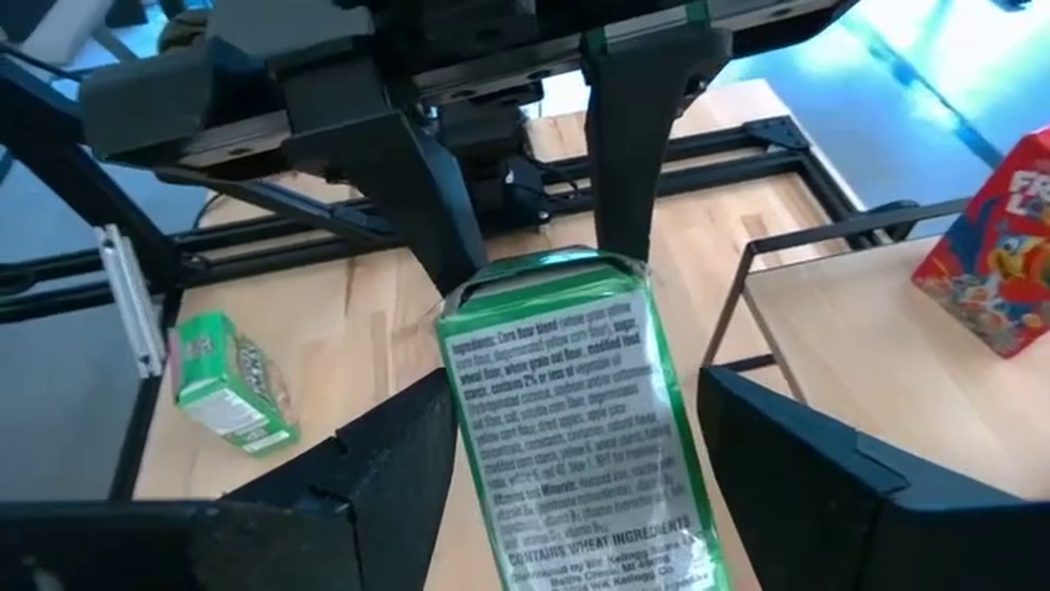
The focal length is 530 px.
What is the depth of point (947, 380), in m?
0.32
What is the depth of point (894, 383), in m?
0.32
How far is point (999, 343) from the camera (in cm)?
31.8
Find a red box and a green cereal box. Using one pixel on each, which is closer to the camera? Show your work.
Red box: at (981, 273), depth ≈ 31.1 cm
Green cereal box: at (232, 394), depth ≈ 39.3 cm
Comparison: 31.1 < 39.3
Closer: red box
